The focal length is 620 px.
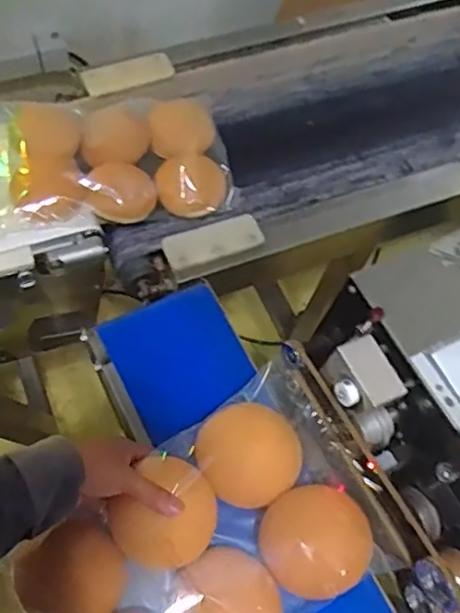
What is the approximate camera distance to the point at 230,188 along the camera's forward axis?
893 millimetres

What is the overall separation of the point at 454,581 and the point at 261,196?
575 millimetres

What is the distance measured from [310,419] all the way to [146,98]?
23.16 inches

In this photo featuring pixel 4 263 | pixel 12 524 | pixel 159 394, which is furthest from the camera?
pixel 4 263

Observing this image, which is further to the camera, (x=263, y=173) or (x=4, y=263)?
(x=263, y=173)

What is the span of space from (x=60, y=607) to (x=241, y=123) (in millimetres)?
722

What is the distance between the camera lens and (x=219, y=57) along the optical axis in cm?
105.1

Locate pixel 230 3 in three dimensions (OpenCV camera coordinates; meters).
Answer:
(-0.006, -0.862, 1.918)

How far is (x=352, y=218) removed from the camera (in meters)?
0.947

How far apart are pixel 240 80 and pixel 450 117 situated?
33.6 cm

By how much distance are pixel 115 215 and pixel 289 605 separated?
0.537 m

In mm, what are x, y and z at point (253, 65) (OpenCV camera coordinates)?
(32, -376, 1049)

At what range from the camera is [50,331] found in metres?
1.454

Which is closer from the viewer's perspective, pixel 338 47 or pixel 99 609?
pixel 99 609

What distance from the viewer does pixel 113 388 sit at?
2.116 feet

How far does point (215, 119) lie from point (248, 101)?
2.85 inches

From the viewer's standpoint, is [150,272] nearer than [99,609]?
No

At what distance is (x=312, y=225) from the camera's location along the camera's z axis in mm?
931

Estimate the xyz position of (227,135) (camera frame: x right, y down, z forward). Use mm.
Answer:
(-7, -246, 947)

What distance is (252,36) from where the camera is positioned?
3.572 ft

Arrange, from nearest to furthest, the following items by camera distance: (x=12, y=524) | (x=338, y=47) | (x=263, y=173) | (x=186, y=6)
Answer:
(x=12, y=524), (x=263, y=173), (x=338, y=47), (x=186, y=6)

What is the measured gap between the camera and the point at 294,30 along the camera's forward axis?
1096 millimetres

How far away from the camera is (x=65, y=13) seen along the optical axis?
167.9cm
